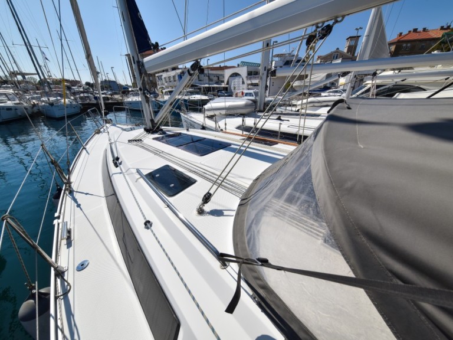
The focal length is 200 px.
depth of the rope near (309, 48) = 1.36 metres
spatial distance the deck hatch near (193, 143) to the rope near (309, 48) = 1.66 metres
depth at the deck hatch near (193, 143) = 2.59 metres
